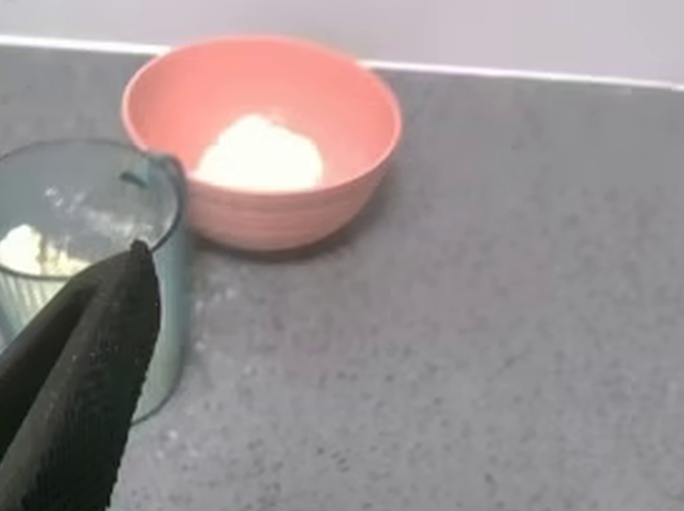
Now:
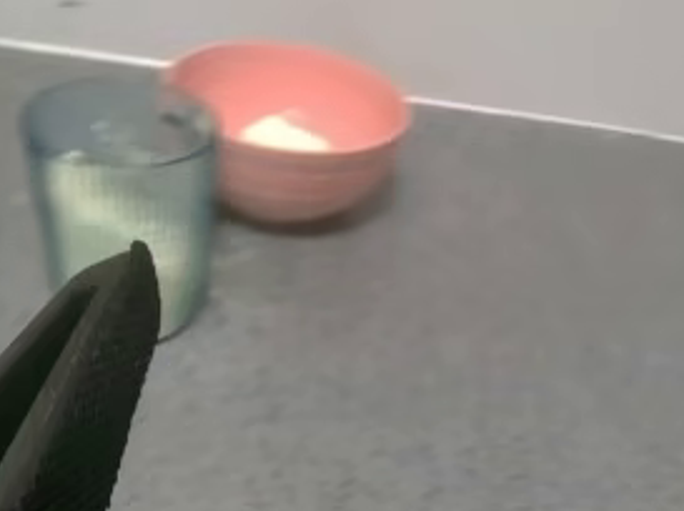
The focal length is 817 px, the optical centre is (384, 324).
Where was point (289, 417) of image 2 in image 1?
[287, 499]
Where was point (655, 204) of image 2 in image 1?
[673, 178]
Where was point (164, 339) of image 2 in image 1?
[147, 412]
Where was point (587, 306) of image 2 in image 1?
[603, 322]
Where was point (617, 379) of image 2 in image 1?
[637, 413]
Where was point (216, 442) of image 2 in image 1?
out of view
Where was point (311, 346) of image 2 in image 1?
[307, 405]
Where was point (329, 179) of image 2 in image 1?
[315, 213]
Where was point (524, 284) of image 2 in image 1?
[534, 300]
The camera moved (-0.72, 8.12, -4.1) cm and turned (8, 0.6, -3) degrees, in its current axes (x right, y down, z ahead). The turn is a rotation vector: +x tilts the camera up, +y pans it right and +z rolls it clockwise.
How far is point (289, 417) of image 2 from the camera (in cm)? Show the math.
In image 1: (287, 499)
Lens distortion: small
Without the rotation = (287, 499) rotated by (-8, -0.6, 3) degrees = (262, 617)
Disparity in y = 617 - 417 = 200 px
Pixels from centre = 617 - 324 = 293 px
Depth = (focal length * move down - pixels from centre * move ahead) / disparity = (817 * 8.12 - 293 * (-4.1)) / 200 = (6634.04 - (-1201.3)) / 200 = 7835.34 / 200 = 39.2 cm
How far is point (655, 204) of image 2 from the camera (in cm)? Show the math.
In image 1: (673, 178)
Lens distortion: small
Without the rotation = (673, 178) rotated by (-8, -0.6, 3) degrees = (664, 309)
Disparity in y = 309 - 204 = 105 px
Pixels from centre = 309 - 324 = -15 px
Depth = (focal length * move down - pixels from centre * move ahead) / disparity = (817 * 8.12 - (-15) * (-4.1)) / 105 = (6634.04 - 61.5) / 105 = 6572.54 / 105 = 62.6 cm
